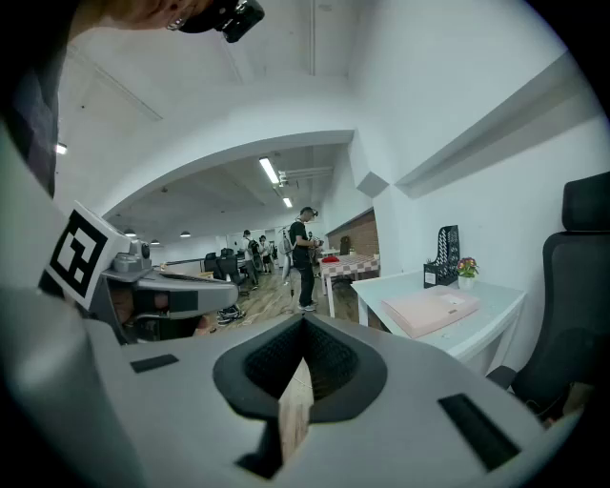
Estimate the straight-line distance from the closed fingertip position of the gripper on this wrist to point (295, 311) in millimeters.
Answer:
2398

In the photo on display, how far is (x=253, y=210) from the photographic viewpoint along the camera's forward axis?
4.875 m

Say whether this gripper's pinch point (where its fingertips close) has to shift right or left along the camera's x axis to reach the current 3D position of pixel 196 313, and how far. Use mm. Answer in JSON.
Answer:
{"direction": "left", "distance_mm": 86}

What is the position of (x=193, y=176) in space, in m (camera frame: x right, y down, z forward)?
(-2.753, -1.641, 2.892)

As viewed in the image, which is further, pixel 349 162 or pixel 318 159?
pixel 318 159

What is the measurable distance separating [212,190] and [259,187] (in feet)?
4.808

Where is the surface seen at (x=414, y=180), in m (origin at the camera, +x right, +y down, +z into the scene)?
(0.922, -0.514, 0.967)

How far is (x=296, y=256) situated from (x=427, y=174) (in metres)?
1.935

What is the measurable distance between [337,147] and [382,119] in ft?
5.892

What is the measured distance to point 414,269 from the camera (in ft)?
3.394

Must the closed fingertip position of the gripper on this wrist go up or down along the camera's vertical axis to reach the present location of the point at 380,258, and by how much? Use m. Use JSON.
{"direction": "down", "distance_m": 0.124}

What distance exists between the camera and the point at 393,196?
107.0cm

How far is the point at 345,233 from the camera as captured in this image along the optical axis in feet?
11.397

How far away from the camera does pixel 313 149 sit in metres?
2.806

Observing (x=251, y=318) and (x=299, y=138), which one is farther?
(x=251, y=318)

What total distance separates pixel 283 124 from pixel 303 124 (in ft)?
0.672

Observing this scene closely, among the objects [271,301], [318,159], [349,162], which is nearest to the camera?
[349,162]

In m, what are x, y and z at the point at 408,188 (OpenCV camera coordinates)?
(0.921, -0.475, 1.052)

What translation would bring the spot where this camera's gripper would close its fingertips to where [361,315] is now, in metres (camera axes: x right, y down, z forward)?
(0.445, 0.499, 0.858)

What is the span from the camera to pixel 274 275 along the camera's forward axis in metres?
5.139

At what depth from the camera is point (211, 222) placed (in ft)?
15.647

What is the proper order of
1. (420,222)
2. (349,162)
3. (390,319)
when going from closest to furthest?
(390,319) → (420,222) → (349,162)

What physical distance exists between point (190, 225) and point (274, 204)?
136.73 inches

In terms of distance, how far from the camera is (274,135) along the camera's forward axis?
1.225m

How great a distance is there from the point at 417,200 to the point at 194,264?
4.361 metres

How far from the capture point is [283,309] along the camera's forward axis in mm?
2371

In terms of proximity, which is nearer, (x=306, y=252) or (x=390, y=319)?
(x=390, y=319)
